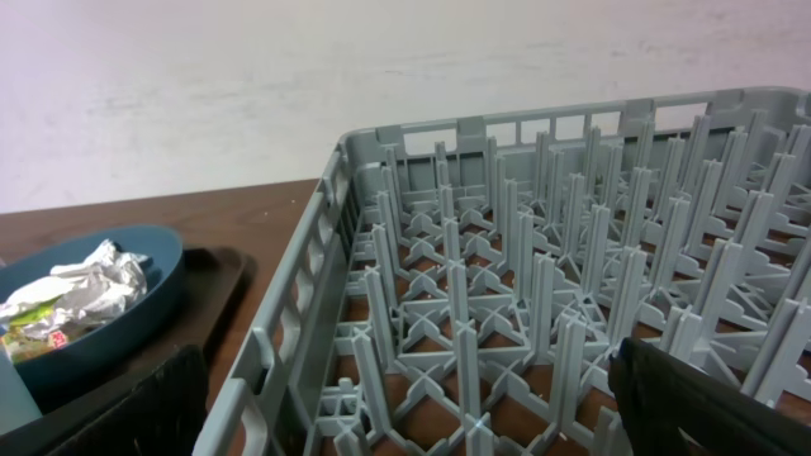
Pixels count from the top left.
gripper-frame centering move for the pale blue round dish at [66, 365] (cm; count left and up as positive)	25, -15
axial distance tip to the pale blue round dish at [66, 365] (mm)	157
